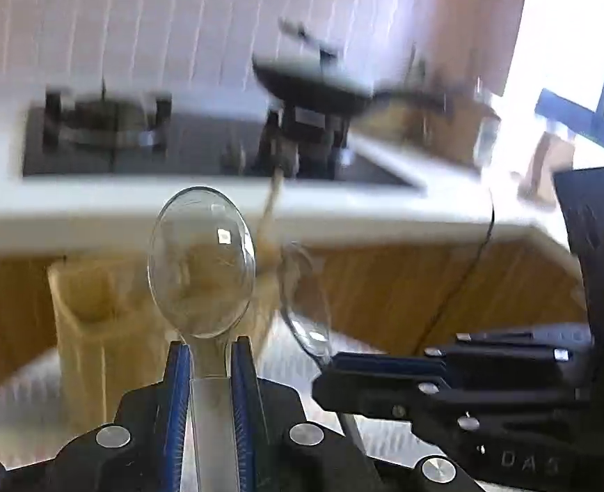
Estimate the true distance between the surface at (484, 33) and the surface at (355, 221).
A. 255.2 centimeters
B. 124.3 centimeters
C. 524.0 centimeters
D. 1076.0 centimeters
B
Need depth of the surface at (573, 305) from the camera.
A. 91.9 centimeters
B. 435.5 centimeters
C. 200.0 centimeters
A
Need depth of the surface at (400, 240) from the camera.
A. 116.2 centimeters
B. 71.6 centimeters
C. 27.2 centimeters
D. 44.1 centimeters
B
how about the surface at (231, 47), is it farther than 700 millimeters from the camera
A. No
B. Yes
B
